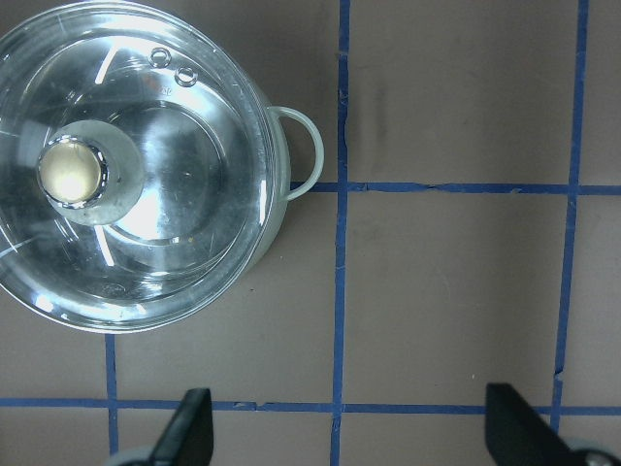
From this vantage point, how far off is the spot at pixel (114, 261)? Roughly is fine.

The spot at pixel (114, 261) sits about 39 centimeters away.

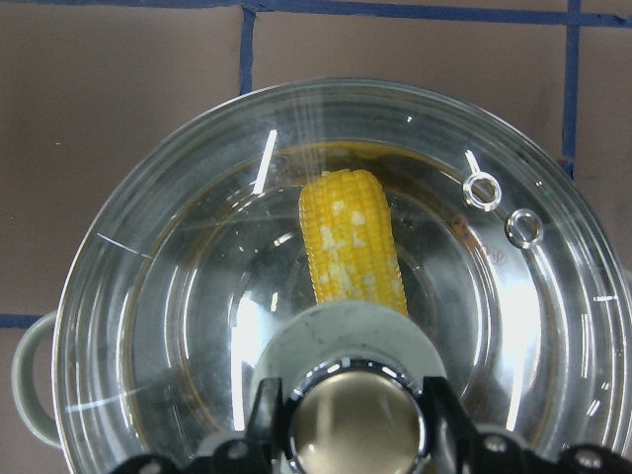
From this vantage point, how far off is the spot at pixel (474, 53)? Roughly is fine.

The spot at pixel (474, 53) sits about 34 centimeters away.

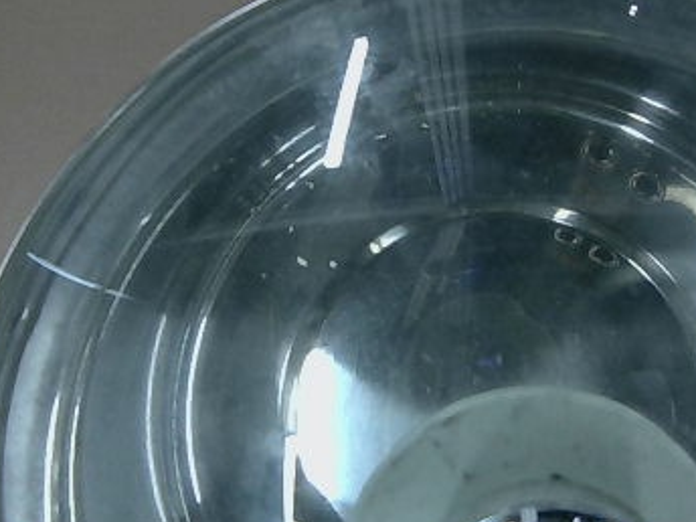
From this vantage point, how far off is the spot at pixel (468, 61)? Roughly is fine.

The spot at pixel (468, 61) sits about 21 centimeters away.

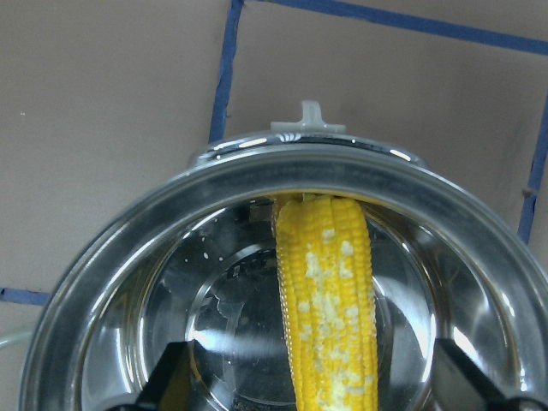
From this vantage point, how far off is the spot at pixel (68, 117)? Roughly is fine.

The spot at pixel (68, 117) sits about 28 centimeters away.

